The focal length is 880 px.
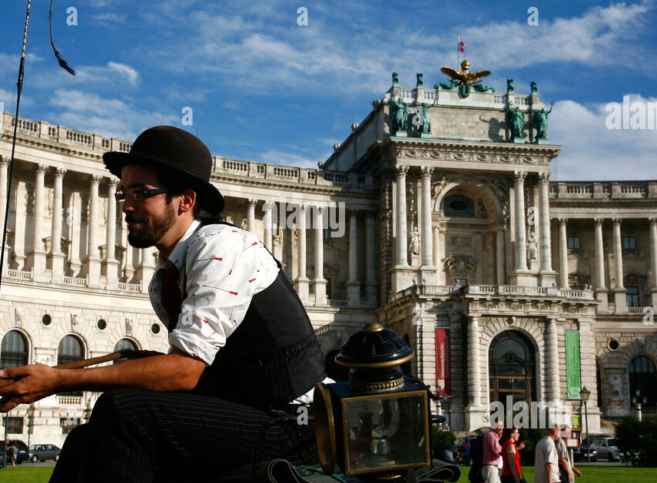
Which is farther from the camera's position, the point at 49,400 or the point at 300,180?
the point at 300,180

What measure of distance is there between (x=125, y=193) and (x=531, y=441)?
39.0m

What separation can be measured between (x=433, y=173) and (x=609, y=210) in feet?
54.8

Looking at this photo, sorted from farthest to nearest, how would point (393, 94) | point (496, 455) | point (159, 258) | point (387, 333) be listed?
point (393, 94), point (496, 455), point (159, 258), point (387, 333)

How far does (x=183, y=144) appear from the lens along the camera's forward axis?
3784 millimetres

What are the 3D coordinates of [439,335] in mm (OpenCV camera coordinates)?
(7418, 6248, 58848)

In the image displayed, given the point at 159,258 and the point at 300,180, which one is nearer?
the point at 159,258

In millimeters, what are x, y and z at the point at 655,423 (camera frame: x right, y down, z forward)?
(14940, 8338, 40651)

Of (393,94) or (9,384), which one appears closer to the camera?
(9,384)

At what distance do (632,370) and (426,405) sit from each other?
72.3 m

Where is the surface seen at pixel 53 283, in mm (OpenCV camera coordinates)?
(-17819, 2736, 56549)

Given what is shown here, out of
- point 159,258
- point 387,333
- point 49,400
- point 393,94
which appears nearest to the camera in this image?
point 387,333

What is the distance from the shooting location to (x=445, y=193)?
68964mm

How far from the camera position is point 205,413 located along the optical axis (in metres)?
3.24

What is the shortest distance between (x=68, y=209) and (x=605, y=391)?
4301cm

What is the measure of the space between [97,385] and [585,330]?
6113 cm

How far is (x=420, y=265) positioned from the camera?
66.2 meters

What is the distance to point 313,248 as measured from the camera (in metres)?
70.0

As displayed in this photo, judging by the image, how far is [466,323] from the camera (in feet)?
194

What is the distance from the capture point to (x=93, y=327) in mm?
58043

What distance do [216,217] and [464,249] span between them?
66864 millimetres

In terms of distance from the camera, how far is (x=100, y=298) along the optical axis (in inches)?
2310

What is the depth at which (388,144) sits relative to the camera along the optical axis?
2650 inches
